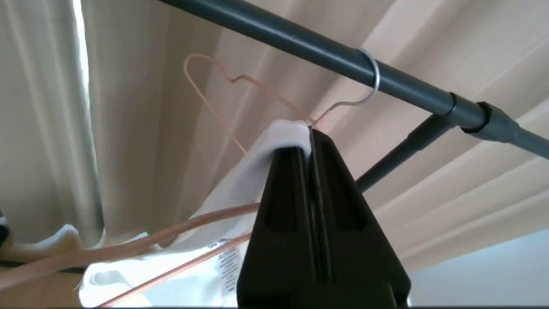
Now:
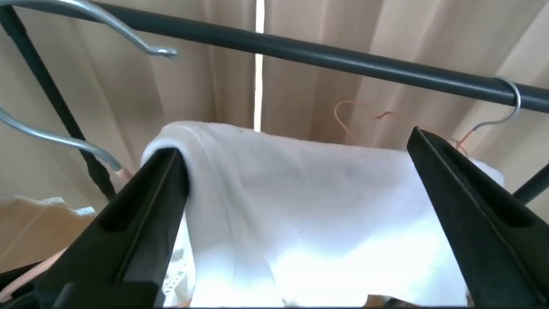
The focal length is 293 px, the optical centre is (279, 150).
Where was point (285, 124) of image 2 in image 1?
[124, 77]
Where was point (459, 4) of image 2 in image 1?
out of view
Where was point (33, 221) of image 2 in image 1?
out of view
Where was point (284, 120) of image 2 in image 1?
[122, 71]
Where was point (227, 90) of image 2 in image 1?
[22, 13]
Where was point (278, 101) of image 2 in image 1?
[110, 45]
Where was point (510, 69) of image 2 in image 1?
[372, 49]
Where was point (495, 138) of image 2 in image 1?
[351, 117]
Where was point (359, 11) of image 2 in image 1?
out of view
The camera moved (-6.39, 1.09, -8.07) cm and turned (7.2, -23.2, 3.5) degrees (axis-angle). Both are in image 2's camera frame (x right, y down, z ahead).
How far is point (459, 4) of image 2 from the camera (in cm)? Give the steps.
Same point in image 1: out of view, so can't triangulate
Estimated depth ~ 41.1 cm
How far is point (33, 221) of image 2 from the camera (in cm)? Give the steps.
Same point in image 1: out of view, so can't triangulate
Estimated depth ~ 121.9 cm
